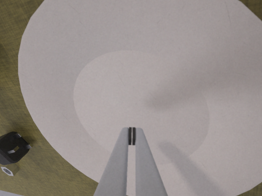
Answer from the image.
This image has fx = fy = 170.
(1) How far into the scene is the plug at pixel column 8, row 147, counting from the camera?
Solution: 241 millimetres
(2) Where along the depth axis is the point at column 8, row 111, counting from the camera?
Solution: 235 millimetres
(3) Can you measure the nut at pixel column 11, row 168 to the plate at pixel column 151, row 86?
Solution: 330 millimetres
